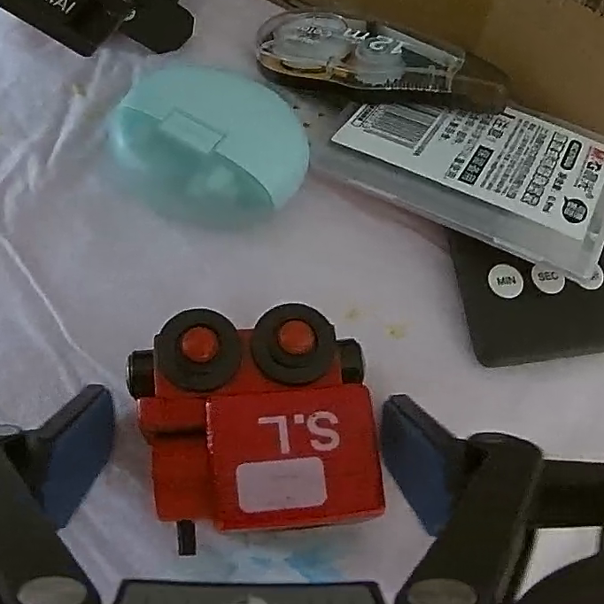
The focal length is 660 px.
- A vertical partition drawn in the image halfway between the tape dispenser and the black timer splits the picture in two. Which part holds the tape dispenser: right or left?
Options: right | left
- left
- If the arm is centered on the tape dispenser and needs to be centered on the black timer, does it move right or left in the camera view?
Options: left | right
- right
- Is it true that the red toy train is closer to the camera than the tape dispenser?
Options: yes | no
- yes
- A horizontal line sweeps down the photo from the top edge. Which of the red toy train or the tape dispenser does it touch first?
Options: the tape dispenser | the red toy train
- the tape dispenser
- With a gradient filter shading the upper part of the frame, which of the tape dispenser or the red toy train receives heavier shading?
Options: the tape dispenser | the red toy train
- the tape dispenser
